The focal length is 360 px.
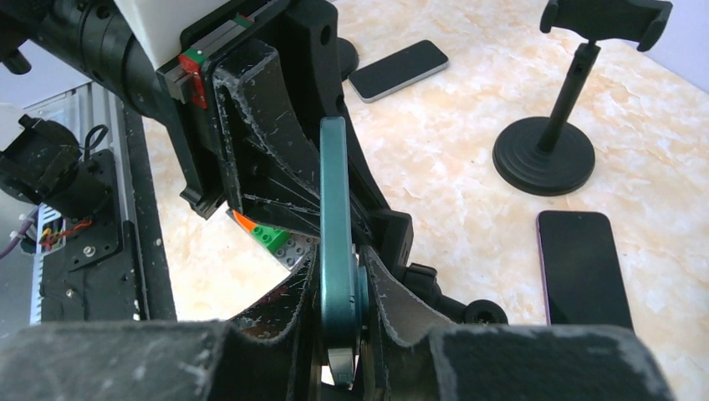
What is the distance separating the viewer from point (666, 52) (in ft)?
1.559

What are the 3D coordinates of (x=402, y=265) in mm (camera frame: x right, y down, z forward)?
(23, 29, 171)

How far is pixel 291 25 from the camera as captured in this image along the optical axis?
0.428ft

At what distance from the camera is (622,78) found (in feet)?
1.596

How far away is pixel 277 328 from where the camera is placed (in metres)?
0.068

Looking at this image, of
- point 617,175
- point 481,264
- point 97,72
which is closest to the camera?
point 97,72

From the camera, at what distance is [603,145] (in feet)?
1.434

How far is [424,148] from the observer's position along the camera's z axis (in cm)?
47.6

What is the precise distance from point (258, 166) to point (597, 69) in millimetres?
537

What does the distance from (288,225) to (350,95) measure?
399 mm

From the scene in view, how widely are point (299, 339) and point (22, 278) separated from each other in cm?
58.6

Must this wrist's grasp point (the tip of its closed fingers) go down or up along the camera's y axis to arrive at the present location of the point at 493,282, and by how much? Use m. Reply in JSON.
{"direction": "down", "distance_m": 0.062}

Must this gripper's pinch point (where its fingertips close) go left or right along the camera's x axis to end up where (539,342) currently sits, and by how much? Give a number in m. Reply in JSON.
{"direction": "right", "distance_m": 0.021}

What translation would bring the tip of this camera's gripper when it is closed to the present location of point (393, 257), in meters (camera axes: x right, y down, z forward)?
(0.022, 0.004, 0.016)

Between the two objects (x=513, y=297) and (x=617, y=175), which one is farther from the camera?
(x=617, y=175)

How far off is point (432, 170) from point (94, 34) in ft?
1.226

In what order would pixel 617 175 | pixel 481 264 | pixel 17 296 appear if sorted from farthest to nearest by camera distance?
pixel 17 296 → pixel 617 175 → pixel 481 264

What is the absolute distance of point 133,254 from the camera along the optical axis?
1.512 ft

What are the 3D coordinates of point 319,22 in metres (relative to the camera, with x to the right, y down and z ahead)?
(-0.013, -0.066, 0.132)

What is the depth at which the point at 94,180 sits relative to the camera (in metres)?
0.485

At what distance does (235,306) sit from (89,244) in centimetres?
22.9

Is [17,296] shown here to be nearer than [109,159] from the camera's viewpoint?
Yes

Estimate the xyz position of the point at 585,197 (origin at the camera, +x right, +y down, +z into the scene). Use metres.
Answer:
(0.261, -0.006, 0.406)

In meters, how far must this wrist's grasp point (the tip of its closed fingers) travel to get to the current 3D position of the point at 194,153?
0.075

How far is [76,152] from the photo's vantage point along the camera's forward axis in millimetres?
442

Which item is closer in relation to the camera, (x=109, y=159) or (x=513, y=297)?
(x=513, y=297)
